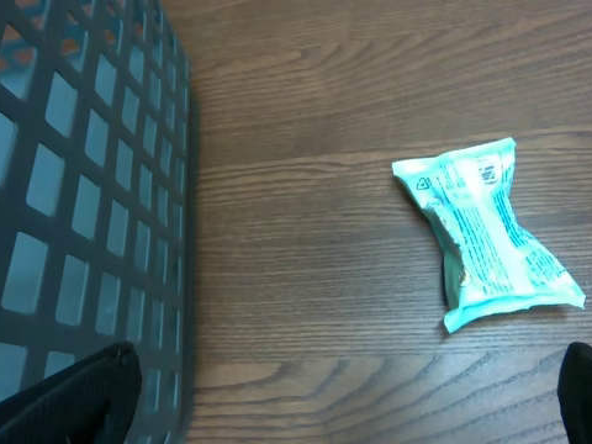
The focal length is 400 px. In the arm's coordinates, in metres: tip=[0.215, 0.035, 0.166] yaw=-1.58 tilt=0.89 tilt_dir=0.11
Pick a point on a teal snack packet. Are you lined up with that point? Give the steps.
Teal snack packet: pixel (506, 276)
Spot straight below the gripper: (379, 389)
Gap right in the picture ≈ 0.078 m
Gap up in the picture ≈ 0.060 m
Picture right, in the arm's axes = (cos(yaw), sin(yaw)) = (cos(-1.58), sin(-1.58)) = (-0.009, -1.000)
Picture up, in the arm's axes = (-sin(yaw), cos(yaw)) = (1.000, -0.009)
Move = gap right * picture right + gap up * picture up = 0.078 * (-0.009, -1.000) + 0.060 * (1.000, -0.009) = (0.059, -0.079) m
New position = tip + move = (0.215, 0.035) + (0.059, -0.079) = (0.274, -0.044) m
Distance to move = sqrt(0.059^2 + (-0.079)^2) = 0.099 m
Lined up (within 0.02 m)? 0.099 >= 0.02, so no
